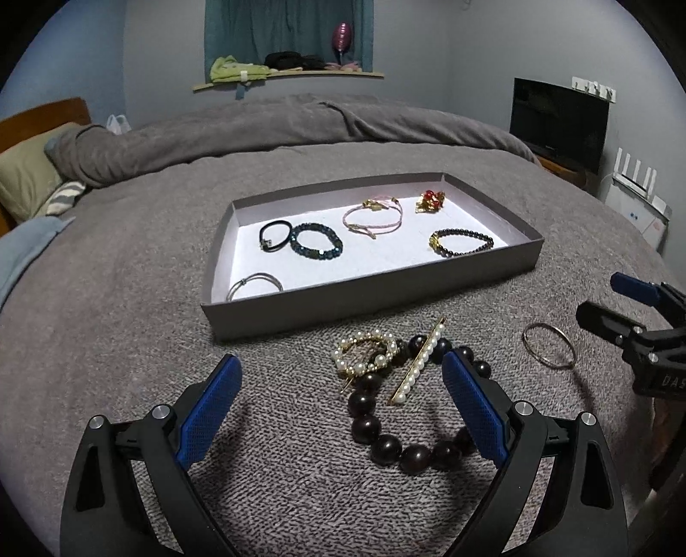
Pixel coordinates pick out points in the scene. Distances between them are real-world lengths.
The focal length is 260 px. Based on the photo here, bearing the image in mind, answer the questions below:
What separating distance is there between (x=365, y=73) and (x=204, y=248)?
2393mm

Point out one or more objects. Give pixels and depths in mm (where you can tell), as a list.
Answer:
- dark wooden bead bracelet (386, 446)
- pearl bracelet (365, 351)
- grey tray (368, 295): 171 mm
- thin metal bangle (548, 345)
- window shelf (291, 72)
- pearl hair clip (418, 364): 140 mm

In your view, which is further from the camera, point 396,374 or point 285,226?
point 285,226

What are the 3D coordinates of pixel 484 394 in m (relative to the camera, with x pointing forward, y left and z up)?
(0.076, -0.049, -0.038)

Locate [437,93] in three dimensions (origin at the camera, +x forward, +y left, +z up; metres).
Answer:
(1.993, -0.928, 1.878)

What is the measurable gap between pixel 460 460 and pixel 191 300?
225mm

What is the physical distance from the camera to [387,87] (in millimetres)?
1901

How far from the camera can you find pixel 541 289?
0.624 ft

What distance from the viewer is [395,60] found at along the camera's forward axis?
1.732 metres

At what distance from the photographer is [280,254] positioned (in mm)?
252

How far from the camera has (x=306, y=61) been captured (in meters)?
1.702

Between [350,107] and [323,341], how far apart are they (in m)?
0.754

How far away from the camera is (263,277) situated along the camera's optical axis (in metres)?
0.223

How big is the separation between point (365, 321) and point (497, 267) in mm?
121

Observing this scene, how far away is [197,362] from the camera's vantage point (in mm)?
149

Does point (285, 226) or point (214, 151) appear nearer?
point (285, 226)

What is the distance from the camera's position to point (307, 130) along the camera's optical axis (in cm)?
64.6

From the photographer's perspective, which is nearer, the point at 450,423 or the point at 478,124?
the point at 450,423
